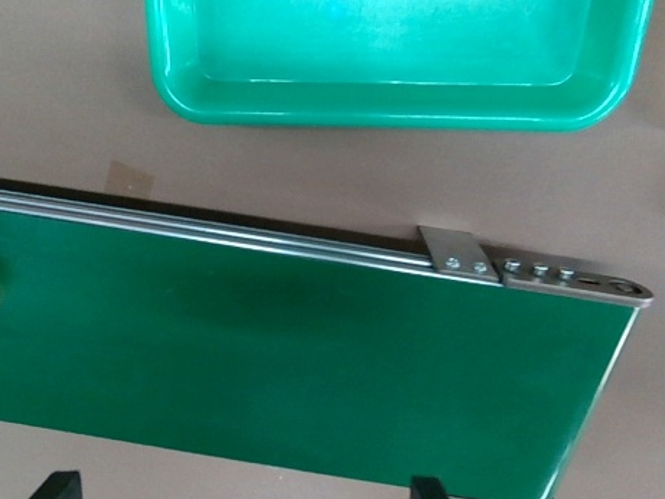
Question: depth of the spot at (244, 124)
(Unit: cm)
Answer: 33.9

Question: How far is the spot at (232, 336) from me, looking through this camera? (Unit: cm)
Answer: 31.5

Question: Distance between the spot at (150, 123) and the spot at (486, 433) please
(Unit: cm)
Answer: 27.8

